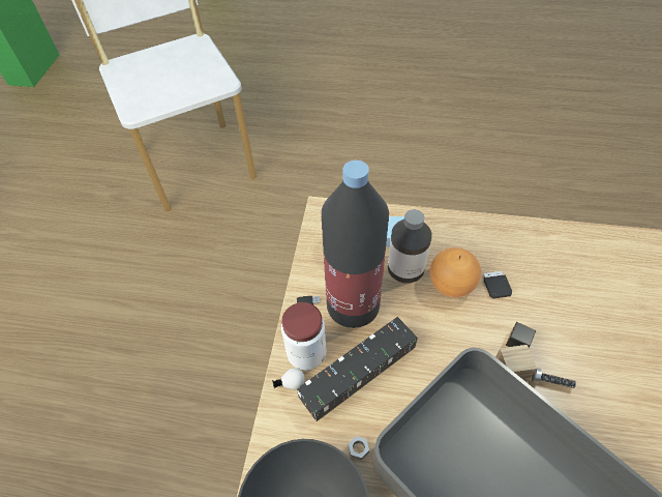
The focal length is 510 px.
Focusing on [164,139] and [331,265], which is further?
[164,139]

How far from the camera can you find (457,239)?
0.92 metres

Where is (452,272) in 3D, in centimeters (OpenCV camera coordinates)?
(18.9, 3.8, 79.3)

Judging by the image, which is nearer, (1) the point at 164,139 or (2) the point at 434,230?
(2) the point at 434,230

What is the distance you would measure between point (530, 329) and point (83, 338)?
1.52 metres

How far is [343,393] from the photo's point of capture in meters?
0.72

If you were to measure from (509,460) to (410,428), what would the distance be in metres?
0.14

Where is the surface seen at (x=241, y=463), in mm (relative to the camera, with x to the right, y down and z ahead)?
(-263, 629, 1484)

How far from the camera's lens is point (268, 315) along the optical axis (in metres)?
1.77

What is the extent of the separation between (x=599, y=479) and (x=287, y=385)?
0.43 meters

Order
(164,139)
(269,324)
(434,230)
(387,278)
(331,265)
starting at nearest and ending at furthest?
(331,265) → (387,278) → (434,230) → (269,324) → (164,139)

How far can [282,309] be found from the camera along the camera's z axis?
841mm

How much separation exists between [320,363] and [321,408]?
8.3 cm

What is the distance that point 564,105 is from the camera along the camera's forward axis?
2.40 meters

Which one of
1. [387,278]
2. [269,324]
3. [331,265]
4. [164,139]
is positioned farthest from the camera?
[164,139]

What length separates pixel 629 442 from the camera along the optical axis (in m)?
0.70

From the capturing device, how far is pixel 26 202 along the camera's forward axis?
2123 mm

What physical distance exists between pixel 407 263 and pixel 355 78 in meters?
1.96

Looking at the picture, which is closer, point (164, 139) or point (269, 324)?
point (269, 324)

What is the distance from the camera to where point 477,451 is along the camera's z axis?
0.70 meters

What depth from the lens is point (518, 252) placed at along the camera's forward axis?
0.90 meters

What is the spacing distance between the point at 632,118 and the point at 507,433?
7.036 ft

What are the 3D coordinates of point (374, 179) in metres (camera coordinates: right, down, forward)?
(0.185, -0.290, 2.149)
